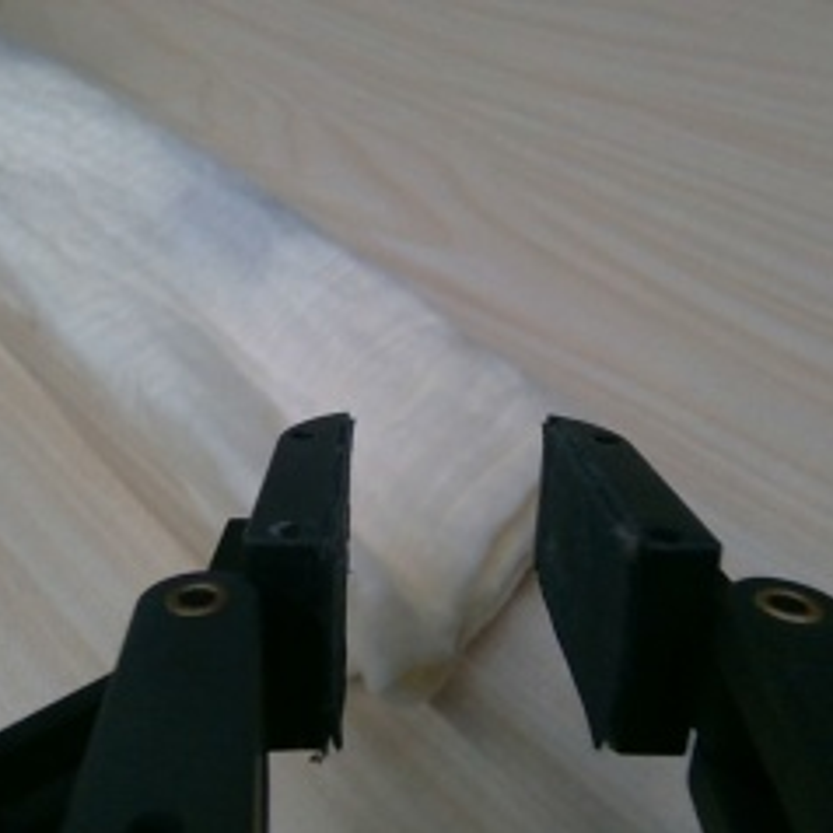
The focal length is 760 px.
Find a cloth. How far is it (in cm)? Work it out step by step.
Pixel: (208, 295)
Endpoints: (78, 403), (256, 191)
Size in pixels = sqrt((256 - 78)^2 + (403 - 191)^2) = 277 px
Actual size ≈ 7.1 cm
Distance from the camera = focal length * actual size / size in pixels = 760 * 7.1 / 277 = 19.5 cm
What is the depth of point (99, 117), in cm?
22.0
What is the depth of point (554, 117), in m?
0.232
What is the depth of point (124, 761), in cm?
5.2
